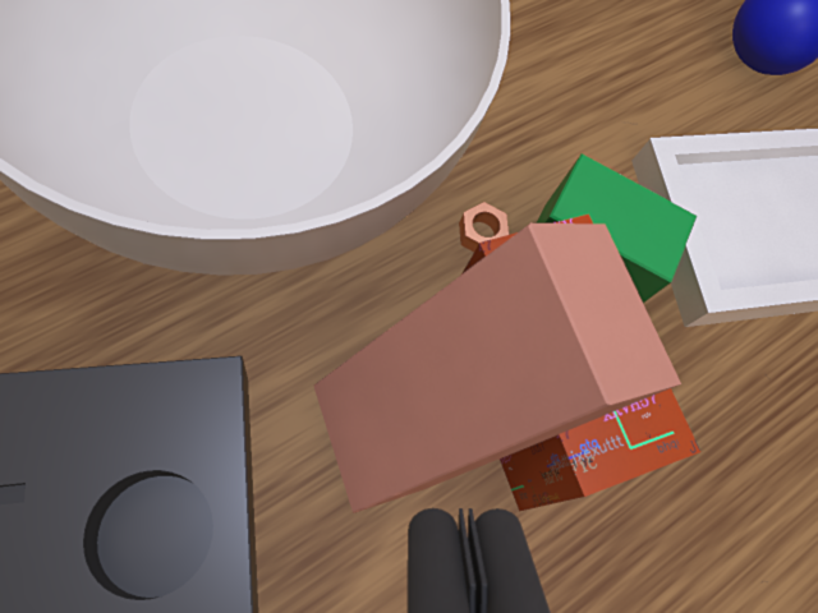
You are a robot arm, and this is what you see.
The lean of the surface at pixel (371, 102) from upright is 55°.
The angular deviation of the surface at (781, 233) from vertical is 90°.
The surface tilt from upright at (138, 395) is 90°.
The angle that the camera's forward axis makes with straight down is 23°.
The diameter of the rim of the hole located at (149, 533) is 3cm.
